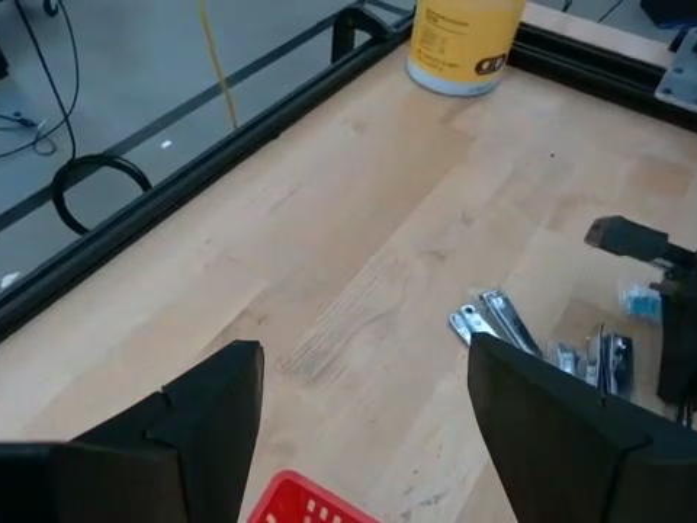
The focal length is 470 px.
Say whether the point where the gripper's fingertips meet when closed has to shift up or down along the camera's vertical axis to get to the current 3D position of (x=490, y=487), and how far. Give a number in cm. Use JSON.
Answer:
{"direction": "down", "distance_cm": 11.1}

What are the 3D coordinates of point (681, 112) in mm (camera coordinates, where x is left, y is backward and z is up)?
(-343, -503, 153)

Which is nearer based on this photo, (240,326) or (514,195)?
(240,326)

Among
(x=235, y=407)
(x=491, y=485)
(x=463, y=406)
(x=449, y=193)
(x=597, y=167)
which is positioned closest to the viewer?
(x=235, y=407)

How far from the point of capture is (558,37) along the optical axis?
583 millimetres

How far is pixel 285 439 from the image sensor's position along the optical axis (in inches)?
11.19

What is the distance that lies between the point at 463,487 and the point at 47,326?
0.296 meters

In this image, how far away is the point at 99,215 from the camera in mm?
1473

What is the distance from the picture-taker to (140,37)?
7.353ft

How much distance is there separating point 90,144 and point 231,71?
2.306ft

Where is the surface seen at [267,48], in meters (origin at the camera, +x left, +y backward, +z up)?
(0.386, -2.222, 1.013)

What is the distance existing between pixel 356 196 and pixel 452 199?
85 mm

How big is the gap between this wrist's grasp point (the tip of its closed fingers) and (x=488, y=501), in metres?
0.214

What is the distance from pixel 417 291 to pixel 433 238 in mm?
56

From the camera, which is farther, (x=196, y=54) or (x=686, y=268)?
(x=196, y=54)

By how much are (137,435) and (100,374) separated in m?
0.281

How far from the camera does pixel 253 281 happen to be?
0.355 meters

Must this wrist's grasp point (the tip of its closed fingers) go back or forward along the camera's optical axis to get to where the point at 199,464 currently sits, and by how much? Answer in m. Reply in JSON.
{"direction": "back", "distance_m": 0.045}

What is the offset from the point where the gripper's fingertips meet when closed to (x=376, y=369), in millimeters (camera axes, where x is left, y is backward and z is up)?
(-15, -207, -53)

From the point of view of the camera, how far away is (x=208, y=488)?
0.068 m

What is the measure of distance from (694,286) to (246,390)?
30.7cm

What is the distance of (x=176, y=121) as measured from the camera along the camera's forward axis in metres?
1.855

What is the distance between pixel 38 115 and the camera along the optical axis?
6.011 ft

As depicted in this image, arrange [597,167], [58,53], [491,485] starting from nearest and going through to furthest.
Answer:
[491,485] < [597,167] < [58,53]

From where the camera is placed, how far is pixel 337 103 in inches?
19.78

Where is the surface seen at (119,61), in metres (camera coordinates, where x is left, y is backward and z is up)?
(1.054, -2.098, 0.919)

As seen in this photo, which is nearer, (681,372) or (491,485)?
(491,485)
